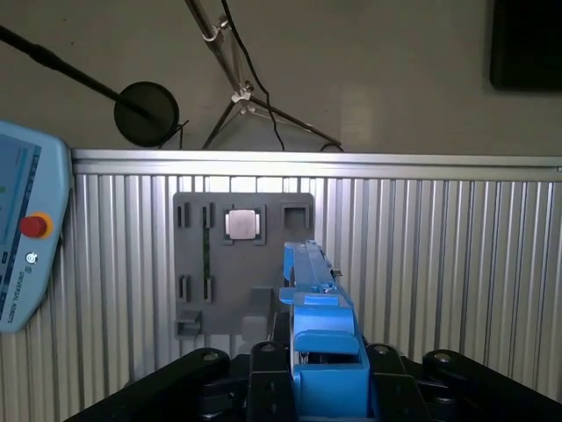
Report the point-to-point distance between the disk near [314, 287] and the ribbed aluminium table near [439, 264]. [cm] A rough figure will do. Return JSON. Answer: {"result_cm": 45}
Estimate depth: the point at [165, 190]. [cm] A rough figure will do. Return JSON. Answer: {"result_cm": 51}
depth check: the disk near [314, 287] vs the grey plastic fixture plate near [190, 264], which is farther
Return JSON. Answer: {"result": "grey plastic fixture plate"}
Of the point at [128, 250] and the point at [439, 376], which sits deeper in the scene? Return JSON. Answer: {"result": "point at [128, 250]"}
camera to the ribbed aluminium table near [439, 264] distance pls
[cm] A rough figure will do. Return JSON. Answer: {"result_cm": 53}
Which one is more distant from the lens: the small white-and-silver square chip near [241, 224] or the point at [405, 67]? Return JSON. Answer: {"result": "point at [405, 67]"}
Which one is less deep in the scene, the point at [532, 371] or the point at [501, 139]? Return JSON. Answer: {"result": "point at [532, 371]"}
